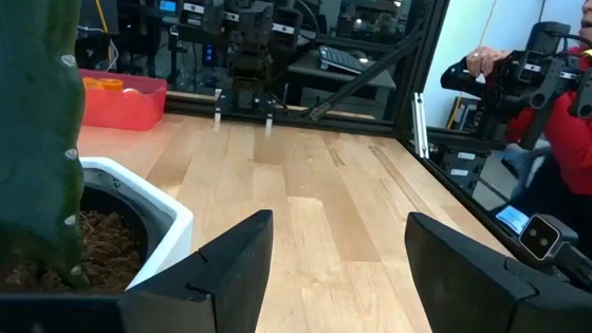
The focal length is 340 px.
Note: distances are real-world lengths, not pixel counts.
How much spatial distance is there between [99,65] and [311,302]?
2516 millimetres

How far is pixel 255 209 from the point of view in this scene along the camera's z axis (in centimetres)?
43.6

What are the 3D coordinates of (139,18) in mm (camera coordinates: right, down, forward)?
(-1287, -1217, 2847)

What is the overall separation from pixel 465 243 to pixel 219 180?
1.455 ft

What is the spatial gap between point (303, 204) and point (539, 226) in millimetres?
299

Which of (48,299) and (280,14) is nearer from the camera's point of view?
(48,299)

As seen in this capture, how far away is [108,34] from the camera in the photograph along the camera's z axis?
2.183 meters

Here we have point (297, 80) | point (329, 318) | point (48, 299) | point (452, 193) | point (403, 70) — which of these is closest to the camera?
point (48, 299)

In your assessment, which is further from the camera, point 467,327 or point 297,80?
point 297,80

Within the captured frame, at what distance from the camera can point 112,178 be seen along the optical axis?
0.632 ft

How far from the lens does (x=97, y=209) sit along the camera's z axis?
196mm

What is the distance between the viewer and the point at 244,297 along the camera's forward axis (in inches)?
3.03

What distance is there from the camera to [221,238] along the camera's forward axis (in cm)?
8.4

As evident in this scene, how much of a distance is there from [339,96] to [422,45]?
8.19 inches

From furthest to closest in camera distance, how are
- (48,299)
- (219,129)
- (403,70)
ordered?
(403,70) → (219,129) → (48,299)

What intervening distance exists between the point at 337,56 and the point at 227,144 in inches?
31.31

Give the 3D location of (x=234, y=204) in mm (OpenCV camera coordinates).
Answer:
(-79, 49, 442)

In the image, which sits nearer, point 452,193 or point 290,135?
point 452,193

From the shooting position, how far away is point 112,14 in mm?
2218

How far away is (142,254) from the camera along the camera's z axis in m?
0.175

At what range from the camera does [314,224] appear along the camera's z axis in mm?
426

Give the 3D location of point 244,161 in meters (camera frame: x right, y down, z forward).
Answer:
(-0.084, -0.009, 0.569)

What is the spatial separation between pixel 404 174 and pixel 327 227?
26.0 cm
